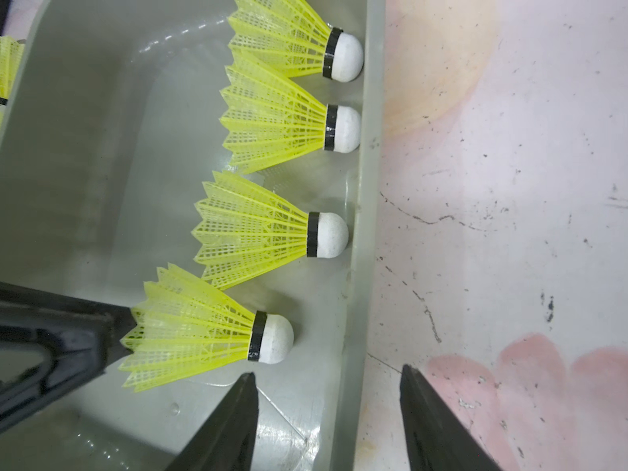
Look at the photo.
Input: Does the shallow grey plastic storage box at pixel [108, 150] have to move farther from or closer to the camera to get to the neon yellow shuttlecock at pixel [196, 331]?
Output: closer
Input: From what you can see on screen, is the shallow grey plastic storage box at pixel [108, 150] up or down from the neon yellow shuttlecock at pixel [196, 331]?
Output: up
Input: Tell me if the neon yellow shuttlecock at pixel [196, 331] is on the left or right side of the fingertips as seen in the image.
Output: left
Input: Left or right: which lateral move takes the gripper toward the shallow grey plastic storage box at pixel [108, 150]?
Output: left
